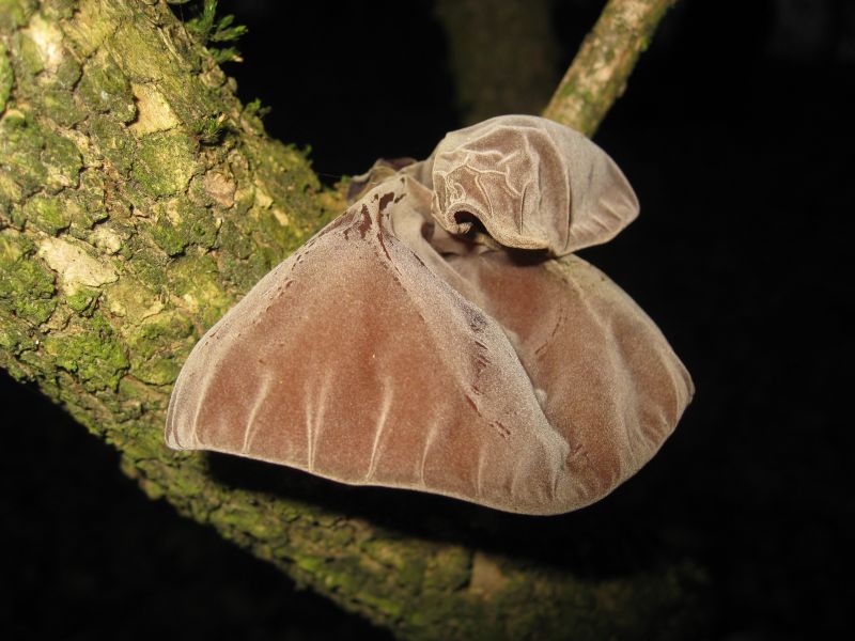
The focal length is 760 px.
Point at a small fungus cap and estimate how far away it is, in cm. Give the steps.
Position in the image: (530, 186)
Endpoints: (428, 162), (637, 207)
Size in the image = sqrt((637 - 428)^2 + (207 - 162)^2) = 214 px
True size: about 2.8 cm
Distance from the camera = focal length * true size / size in the image = 760 * 2.8 / 214 = 9.9 cm
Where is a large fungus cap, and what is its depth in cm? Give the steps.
Position in the image: (448, 334)
Endpoints: (170, 403), (627, 296)
Size in the image = sqrt((627 - 170)^2 + (403 - 296)^2) = 469 px
True size: about 5.7 cm
Distance from the camera = focal length * true size / size in the image = 760 * 5.7 / 469 = 9.2 cm
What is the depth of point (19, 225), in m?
0.093
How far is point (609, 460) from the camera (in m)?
0.099
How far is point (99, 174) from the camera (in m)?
0.095
